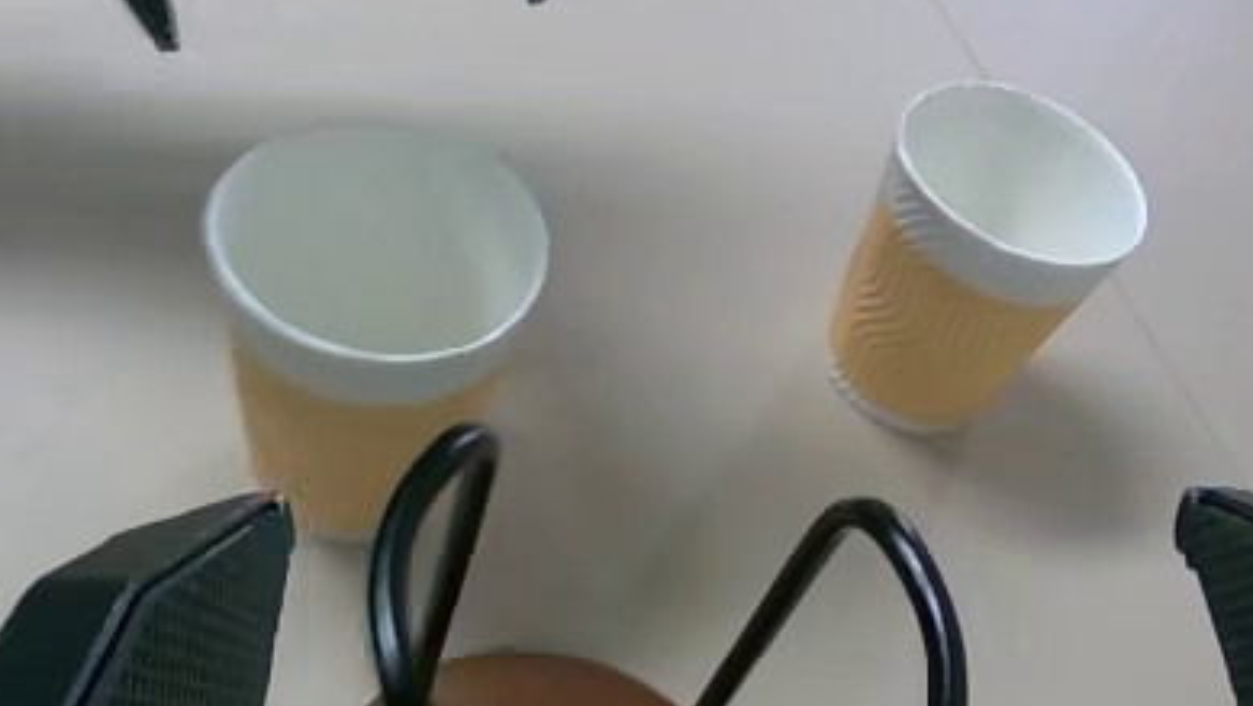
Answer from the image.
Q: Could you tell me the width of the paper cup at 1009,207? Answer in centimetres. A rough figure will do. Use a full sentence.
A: The real width of the paper cup at 1009,207 is roughly 6 centimetres.
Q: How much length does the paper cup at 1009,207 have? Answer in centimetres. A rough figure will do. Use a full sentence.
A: The longest side of the paper cup at 1009,207 is approximately 10 centimetres.
